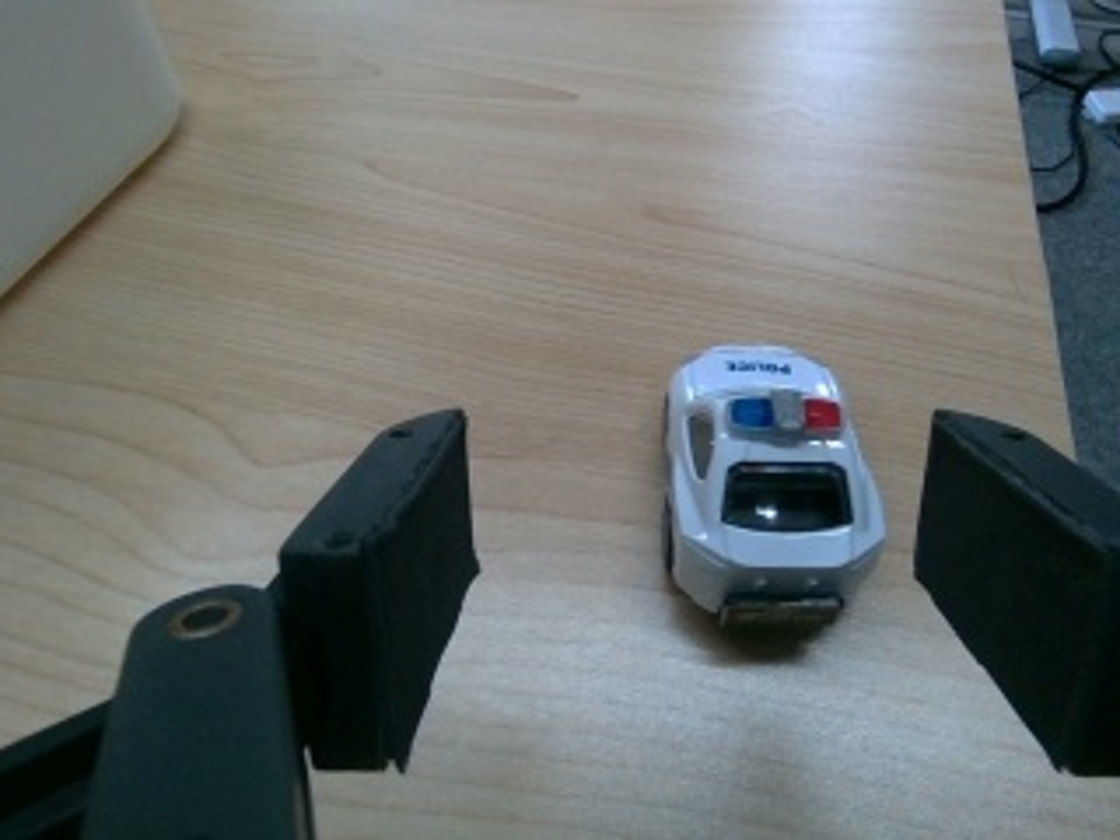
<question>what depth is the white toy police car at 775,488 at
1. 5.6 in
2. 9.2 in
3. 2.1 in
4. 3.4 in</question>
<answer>1</answer>
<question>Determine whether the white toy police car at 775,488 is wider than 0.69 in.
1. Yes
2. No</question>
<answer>1</answer>
